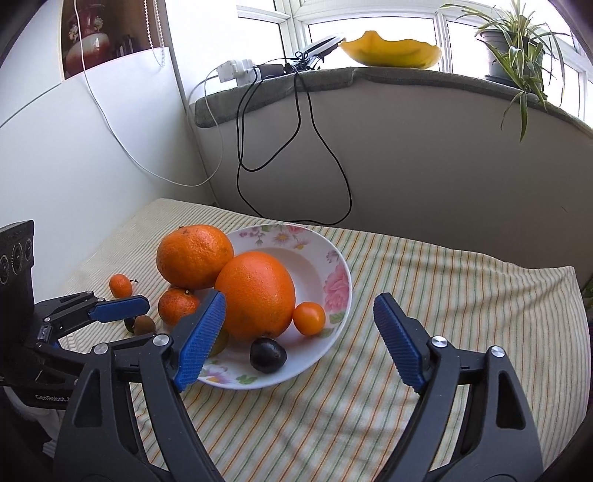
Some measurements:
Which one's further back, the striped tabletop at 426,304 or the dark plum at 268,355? It would be the striped tabletop.
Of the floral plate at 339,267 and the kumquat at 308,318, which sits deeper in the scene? The floral plate is deeper.
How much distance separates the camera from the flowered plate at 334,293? About 17.9 centimeters.
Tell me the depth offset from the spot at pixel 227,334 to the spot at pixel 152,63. 20.4 centimeters behind.
